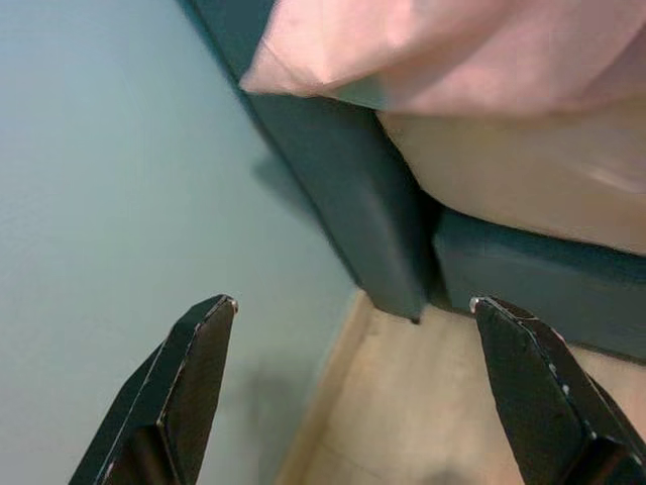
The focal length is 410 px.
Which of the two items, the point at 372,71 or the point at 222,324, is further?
the point at 372,71

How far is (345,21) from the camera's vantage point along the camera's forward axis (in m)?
0.24

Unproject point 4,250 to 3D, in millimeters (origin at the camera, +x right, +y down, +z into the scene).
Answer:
(-196, 5, 247)

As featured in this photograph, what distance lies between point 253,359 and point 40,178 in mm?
305

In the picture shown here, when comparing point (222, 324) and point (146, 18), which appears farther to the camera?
point (146, 18)

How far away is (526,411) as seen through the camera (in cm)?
8.3

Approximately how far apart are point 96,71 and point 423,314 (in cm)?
63.2

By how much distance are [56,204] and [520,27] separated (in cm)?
29.0

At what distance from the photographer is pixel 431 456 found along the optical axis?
23.93 inches

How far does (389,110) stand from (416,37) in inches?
2.01

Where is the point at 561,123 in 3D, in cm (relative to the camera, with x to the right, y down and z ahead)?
(13.8, -6.9, 24.0)

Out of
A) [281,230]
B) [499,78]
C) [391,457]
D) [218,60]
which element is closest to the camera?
[499,78]

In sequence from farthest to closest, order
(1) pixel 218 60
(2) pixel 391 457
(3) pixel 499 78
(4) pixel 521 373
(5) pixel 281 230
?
(2) pixel 391 457
(5) pixel 281 230
(1) pixel 218 60
(3) pixel 499 78
(4) pixel 521 373

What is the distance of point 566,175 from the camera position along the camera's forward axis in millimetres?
277

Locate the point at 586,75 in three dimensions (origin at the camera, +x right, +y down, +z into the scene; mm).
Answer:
(132, -85, 209)

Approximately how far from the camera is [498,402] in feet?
0.32

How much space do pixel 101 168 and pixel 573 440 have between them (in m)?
0.30

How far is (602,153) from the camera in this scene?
0.25 m

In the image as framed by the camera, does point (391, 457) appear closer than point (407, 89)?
No

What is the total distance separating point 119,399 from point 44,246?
0.24 metres

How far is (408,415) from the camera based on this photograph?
0.66m

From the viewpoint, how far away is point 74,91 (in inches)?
10.22

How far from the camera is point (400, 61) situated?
0.24m
